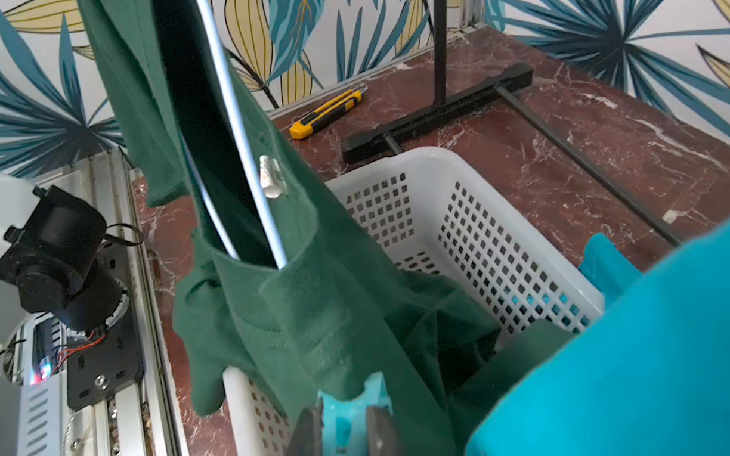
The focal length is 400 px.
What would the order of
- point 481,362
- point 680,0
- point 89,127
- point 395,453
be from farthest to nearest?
point 89,127
point 680,0
point 481,362
point 395,453

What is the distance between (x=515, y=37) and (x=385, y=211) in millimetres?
548

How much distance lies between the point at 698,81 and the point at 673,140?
0.085 m

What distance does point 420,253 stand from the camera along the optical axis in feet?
1.545

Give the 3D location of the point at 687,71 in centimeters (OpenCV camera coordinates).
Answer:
(43.6, -20.0, 55.8)

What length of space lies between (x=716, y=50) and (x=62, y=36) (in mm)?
868

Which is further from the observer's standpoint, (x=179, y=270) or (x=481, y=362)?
(x=179, y=270)

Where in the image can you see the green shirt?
(300, 310)

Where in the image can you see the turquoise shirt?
(708, 341)

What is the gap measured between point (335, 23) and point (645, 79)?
0.503 metres

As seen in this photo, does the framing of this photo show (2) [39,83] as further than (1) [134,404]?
Yes

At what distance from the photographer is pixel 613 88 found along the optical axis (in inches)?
24.57

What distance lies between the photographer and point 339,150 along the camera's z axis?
60.0 centimetres

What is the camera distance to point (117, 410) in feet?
1.289

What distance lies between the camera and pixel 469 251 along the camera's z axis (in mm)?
414

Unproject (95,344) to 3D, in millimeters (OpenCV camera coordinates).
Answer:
(-294, 117, 428)

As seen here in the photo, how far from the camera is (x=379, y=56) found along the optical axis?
2.651 feet

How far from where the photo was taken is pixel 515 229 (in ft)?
1.157

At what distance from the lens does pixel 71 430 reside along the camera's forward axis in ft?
1.255
